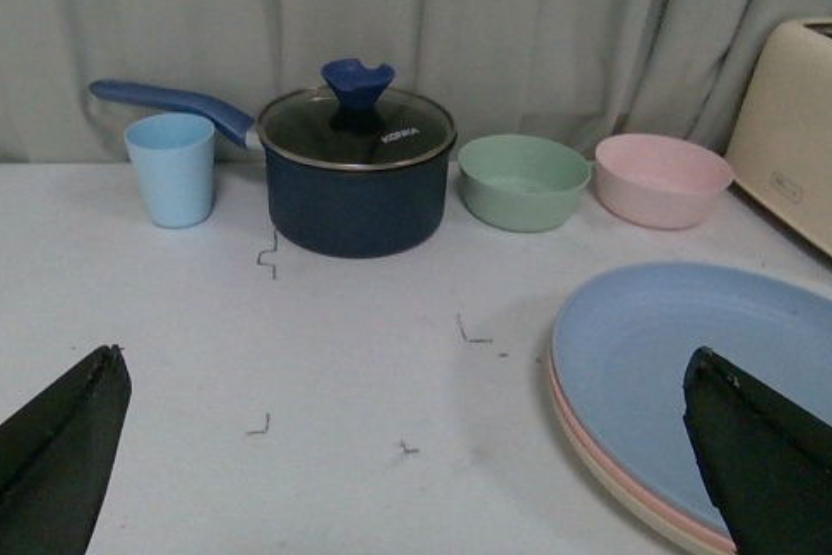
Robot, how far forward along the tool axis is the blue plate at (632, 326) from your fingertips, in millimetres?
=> 295
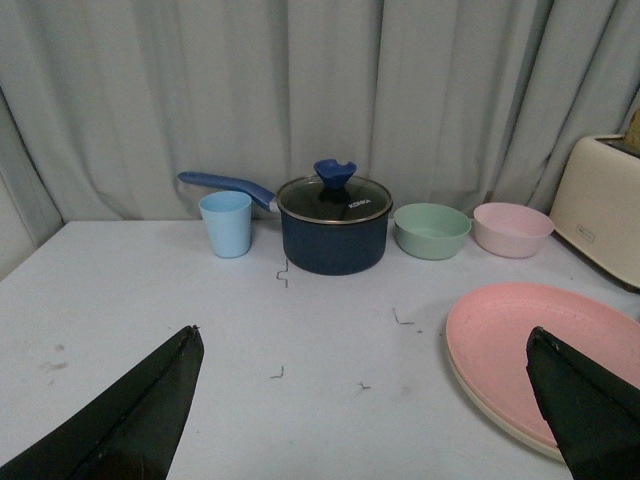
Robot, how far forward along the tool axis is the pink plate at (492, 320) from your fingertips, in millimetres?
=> 287
